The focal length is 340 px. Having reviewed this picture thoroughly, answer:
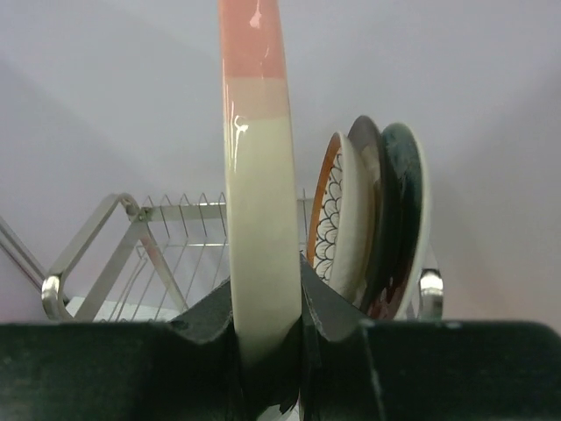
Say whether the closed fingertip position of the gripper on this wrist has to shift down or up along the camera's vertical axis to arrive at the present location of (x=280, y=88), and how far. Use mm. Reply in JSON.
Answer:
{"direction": "up", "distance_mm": 50}

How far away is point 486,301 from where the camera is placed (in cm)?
57.7

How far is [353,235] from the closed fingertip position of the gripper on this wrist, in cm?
13.4

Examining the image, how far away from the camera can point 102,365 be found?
32 mm

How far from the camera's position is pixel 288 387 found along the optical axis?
0.088 metres

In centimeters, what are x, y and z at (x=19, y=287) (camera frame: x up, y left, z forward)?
(-17.9, 61.2, 80.0)

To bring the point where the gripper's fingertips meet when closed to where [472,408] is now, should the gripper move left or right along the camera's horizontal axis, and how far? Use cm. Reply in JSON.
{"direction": "right", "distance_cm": 1.9}

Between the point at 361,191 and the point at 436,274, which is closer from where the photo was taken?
the point at 361,191

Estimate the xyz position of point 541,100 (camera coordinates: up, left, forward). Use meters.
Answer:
(0.120, -0.284, 0.367)

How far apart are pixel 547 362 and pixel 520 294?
25.45 inches

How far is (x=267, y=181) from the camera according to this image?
0.080 m

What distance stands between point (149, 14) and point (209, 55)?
8.2 centimetres

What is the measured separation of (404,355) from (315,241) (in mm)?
416

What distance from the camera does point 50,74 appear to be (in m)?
0.480

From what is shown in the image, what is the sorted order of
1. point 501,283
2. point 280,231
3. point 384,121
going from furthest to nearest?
point 501,283 > point 384,121 > point 280,231

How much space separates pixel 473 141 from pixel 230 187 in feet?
1.380

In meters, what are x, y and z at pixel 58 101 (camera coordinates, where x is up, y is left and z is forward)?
(0.164, 0.329, 0.506)

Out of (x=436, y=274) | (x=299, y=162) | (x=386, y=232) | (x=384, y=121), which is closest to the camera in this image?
(x=386, y=232)

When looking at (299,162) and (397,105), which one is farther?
(299,162)

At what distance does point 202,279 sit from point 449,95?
0.552 m

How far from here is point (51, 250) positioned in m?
0.771

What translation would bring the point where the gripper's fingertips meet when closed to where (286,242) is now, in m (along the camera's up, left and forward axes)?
(0.013, -0.004, -0.068)

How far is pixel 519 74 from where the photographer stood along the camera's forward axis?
0.357 metres

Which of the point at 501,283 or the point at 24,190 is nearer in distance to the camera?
the point at 501,283

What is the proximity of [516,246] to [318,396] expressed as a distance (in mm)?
547

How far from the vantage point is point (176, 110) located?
0.472 metres

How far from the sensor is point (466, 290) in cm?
57.0
